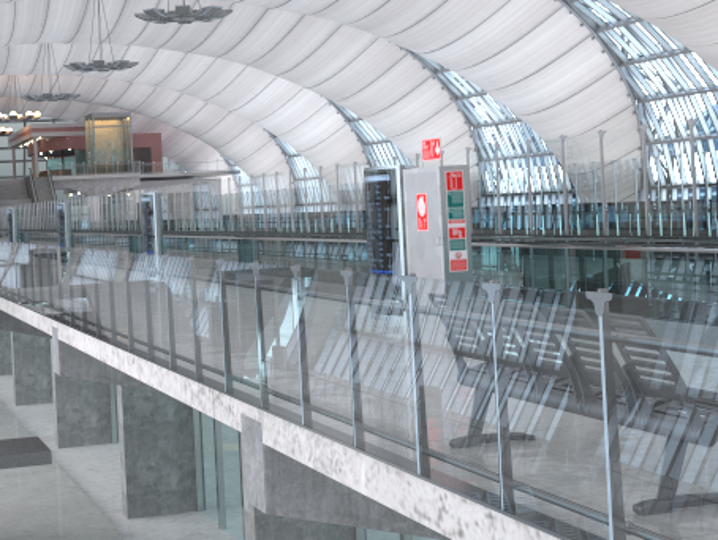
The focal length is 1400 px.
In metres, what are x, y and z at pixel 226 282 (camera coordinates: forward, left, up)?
(10.88, 1.03, -0.10)

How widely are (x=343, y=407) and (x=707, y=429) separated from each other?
12.4 ft

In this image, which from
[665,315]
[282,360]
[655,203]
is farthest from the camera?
[655,203]

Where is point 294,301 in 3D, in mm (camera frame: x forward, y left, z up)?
(9300, 427, -208)

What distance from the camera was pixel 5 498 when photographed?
3241 centimetres

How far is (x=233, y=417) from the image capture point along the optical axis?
10991 mm

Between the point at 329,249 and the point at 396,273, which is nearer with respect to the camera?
the point at 396,273

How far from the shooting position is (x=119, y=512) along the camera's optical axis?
30857 millimetres

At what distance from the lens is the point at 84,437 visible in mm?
39775

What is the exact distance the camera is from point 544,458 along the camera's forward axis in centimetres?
615

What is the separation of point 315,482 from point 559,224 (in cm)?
910

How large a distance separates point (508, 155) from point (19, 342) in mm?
32334

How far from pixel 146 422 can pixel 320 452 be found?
2173cm

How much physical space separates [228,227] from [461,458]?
90.4 feet

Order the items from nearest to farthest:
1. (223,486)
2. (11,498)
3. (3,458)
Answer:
(3,458) → (223,486) → (11,498)

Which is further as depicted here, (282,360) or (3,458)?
(3,458)

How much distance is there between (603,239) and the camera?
1715 centimetres

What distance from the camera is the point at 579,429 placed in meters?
5.84

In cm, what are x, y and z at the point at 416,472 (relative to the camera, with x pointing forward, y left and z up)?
(751, -30, -107)

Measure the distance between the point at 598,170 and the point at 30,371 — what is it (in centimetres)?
3481

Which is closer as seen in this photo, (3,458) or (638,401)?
(638,401)

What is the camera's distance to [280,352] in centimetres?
966

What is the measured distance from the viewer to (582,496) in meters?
5.86
